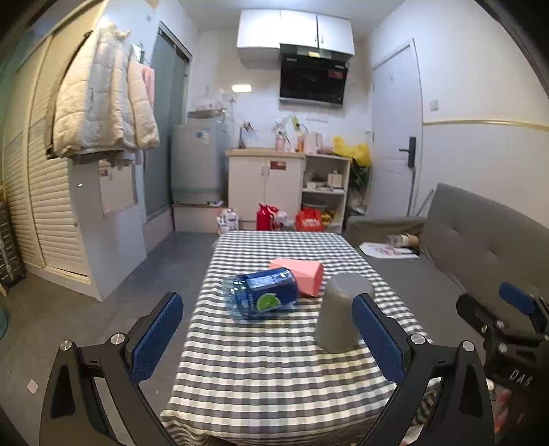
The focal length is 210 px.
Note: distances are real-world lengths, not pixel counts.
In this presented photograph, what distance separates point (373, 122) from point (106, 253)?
2726mm

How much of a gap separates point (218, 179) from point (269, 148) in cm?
73.0

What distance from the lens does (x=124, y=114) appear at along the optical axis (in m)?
0.740

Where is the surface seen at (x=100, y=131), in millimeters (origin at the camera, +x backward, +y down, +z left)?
(-657, -475, 767)

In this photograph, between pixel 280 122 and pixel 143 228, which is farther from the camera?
pixel 280 122

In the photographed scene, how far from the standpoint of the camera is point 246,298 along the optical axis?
29.6 cm

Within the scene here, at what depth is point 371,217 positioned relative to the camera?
3.820 feet

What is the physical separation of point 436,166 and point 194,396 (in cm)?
164.5

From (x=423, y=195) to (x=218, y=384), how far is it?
1650 mm

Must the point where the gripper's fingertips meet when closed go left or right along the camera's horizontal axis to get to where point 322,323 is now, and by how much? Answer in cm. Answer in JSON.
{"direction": "right", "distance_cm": 7.6}

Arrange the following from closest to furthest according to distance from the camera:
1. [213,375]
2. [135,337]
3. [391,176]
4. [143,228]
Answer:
[135,337], [213,375], [143,228], [391,176]

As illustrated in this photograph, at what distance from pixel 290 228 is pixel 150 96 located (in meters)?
1.696

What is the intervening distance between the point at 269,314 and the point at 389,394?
0.767 feet

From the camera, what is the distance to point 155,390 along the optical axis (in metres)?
0.545

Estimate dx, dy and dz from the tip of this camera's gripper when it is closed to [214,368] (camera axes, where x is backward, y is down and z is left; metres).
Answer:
(-0.098, 0.139, 0.067)

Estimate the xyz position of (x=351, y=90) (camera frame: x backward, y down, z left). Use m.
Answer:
(-1.941, -1.723, -1.015)

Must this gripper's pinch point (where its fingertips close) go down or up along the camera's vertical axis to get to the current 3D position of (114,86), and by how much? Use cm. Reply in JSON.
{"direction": "up", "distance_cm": 76.1}

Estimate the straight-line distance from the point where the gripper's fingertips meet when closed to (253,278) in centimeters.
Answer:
19.3

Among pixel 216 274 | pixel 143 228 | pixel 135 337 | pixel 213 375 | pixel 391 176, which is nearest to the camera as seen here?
pixel 135 337

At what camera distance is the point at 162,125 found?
160.4cm

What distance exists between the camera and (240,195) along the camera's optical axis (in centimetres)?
203.9

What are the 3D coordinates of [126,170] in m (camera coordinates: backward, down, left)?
(-1.162, -0.441, 0.955)

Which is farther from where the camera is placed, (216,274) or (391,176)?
(391,176)

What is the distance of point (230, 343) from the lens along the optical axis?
27.3cm

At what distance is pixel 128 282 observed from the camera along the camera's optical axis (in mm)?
1175

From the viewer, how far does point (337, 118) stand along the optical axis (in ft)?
6.847

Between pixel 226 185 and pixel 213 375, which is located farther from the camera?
pixel 226 185
